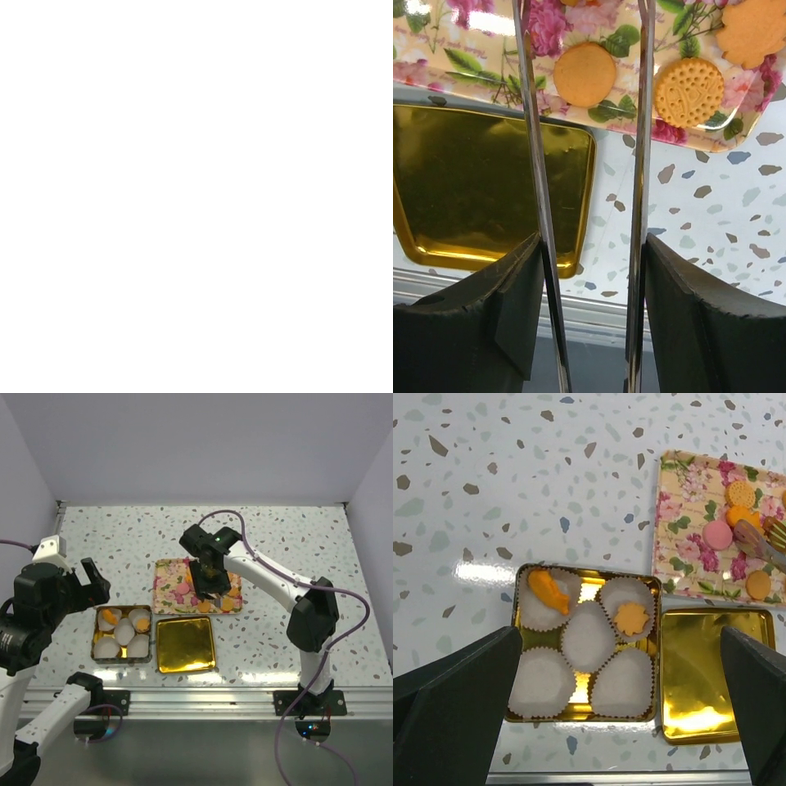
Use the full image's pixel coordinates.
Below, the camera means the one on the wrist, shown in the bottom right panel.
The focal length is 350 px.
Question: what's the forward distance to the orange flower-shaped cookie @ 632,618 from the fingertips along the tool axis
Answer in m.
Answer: 0.171

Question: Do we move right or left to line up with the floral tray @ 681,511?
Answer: right

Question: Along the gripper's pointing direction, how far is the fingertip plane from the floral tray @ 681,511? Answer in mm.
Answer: 323

